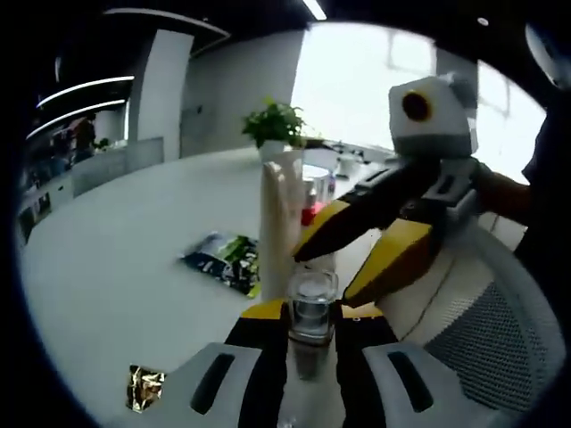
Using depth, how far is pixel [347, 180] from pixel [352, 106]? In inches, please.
65.8 in
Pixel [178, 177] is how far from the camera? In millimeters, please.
636 mm
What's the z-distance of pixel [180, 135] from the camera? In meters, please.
2.520 m
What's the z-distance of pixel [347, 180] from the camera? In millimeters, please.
820 mm
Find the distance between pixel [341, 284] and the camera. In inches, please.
10.5 in
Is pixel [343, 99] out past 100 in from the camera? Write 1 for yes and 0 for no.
0
